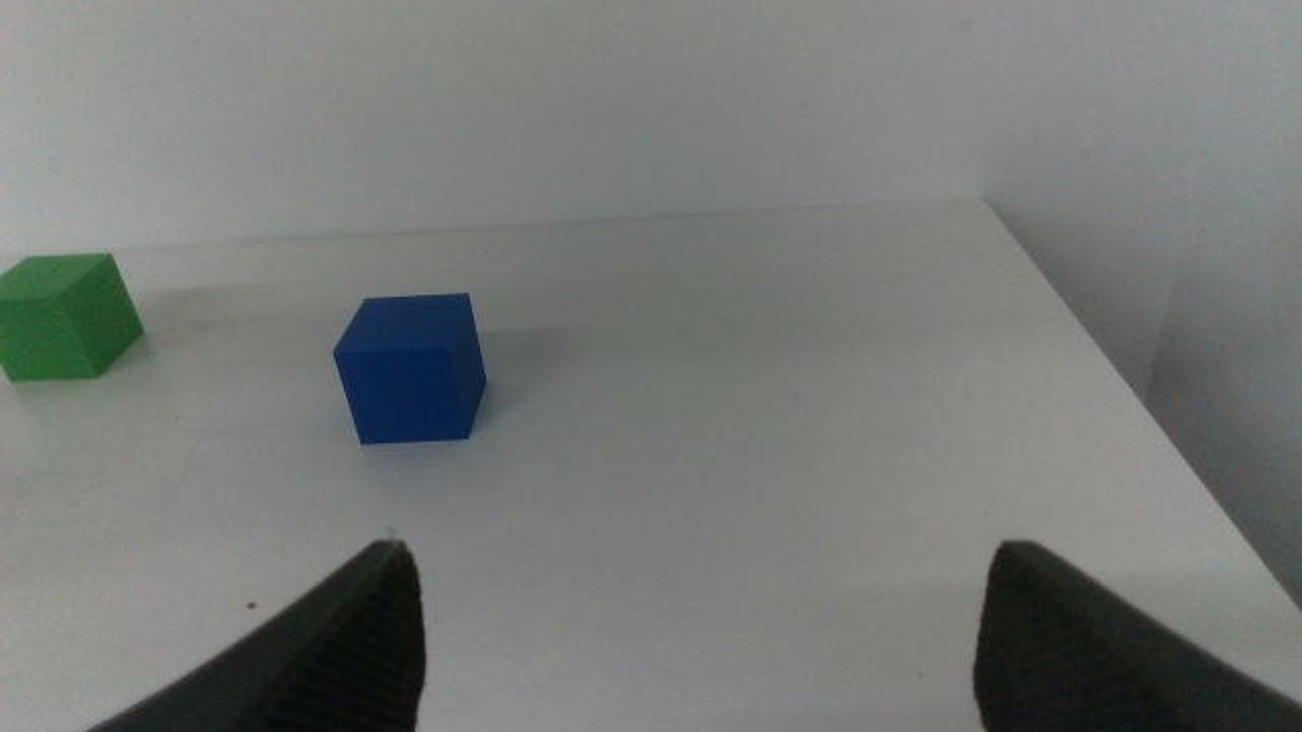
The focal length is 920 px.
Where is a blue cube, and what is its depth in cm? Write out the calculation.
Position in the image: (411, 367)
Edges: (405, 298), (414, 442)
Apparent size = sqrt((414 - 405)^2 + (442 - 298)^2) = 144 px
True size ≈ 6.9 cm
Depth = focal length * true size / apparent size = 920 * 6.9 / 144 = 44.1 cm
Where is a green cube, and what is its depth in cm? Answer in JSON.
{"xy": [66, 314], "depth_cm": 47.9}
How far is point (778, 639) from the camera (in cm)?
31.2
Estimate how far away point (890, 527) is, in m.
0.356
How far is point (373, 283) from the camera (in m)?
0.578
